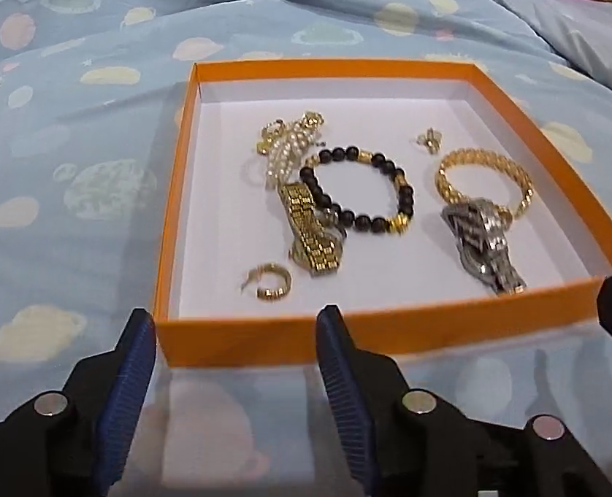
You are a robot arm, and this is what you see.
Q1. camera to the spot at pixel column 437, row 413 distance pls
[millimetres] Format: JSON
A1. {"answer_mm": 80}

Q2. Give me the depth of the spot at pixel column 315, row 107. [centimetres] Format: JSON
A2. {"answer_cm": 29.2}

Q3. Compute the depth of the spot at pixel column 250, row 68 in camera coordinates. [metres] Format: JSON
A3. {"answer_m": 0.279}

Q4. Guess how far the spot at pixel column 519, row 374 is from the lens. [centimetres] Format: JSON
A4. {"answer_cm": 16.2}

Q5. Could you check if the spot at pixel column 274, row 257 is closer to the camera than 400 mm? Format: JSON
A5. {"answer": true}

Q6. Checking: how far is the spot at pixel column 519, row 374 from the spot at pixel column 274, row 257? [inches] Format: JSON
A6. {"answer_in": 4.6}

